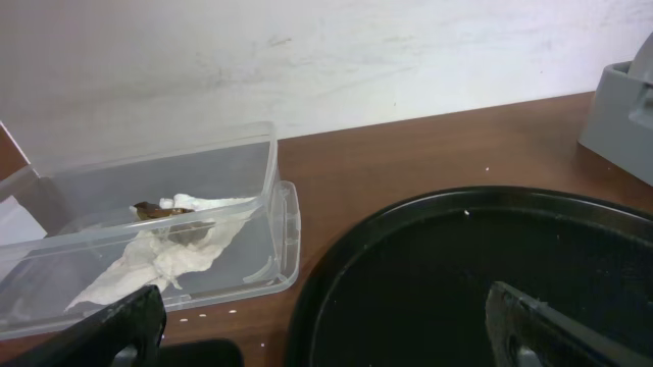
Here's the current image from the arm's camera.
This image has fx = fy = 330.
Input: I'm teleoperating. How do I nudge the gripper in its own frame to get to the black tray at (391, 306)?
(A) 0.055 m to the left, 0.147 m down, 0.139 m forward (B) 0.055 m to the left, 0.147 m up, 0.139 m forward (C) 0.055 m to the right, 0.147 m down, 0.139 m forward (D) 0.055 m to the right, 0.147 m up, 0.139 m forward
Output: C
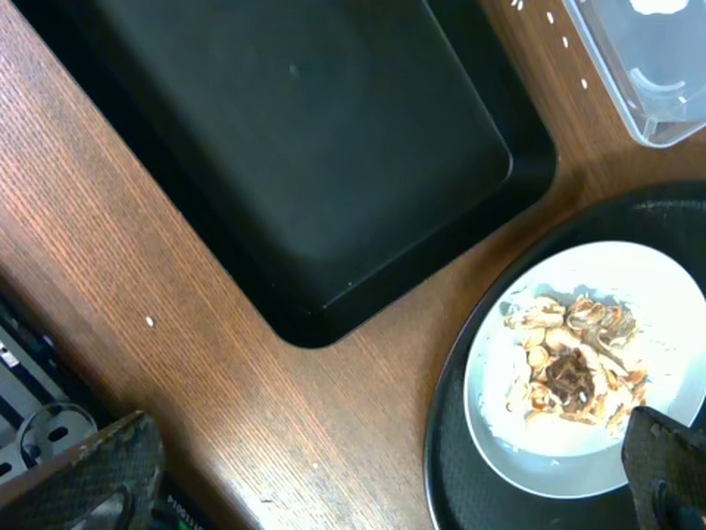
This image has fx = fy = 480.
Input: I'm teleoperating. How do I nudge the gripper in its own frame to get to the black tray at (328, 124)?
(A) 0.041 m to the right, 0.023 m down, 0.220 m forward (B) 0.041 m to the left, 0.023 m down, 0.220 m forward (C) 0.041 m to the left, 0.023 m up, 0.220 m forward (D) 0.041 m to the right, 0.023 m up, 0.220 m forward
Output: C
